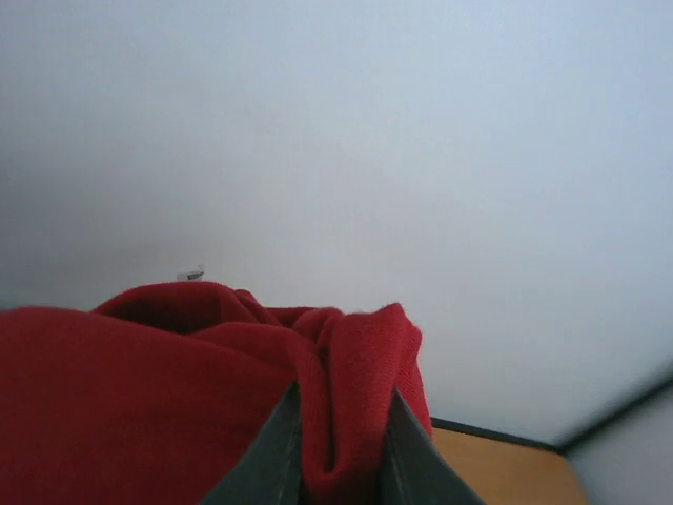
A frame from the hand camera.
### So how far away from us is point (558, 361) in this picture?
762 millimeters

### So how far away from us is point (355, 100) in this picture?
431 millimeters

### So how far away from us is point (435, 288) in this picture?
614 millimeters

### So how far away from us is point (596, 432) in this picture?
891 millimeters

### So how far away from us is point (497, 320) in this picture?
672 millimeters

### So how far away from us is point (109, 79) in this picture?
396 millimeters

